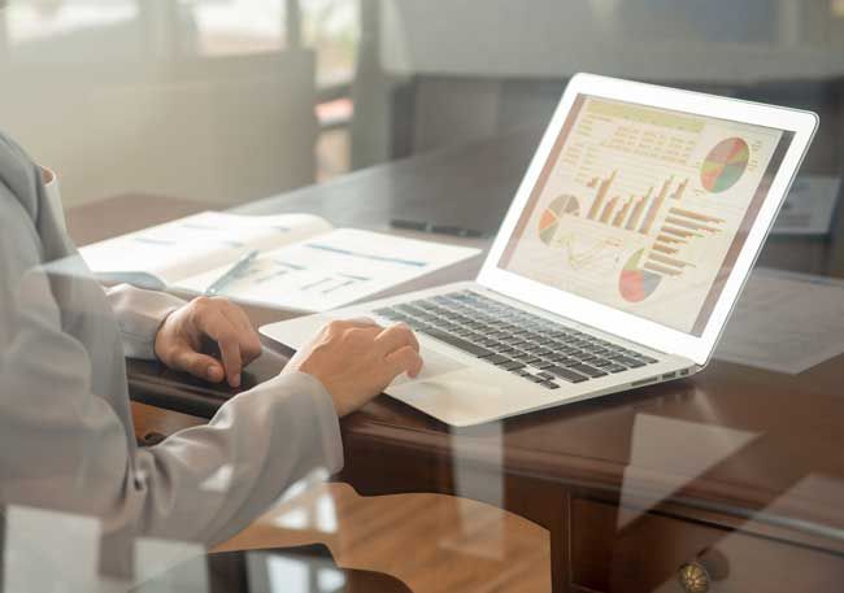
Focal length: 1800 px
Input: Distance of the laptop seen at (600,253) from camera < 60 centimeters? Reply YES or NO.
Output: NO
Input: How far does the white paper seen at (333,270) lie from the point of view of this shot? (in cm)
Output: 165.5 centimeters, roughly.
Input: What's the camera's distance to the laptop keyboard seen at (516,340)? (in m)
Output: The depth is 1.412 meters.
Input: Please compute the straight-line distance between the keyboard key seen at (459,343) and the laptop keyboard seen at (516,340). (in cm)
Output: Best guess: 4.5 centimeters.
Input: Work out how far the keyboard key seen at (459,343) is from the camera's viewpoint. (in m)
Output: Depth: 1.417 meters.
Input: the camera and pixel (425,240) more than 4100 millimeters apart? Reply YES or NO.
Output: NO
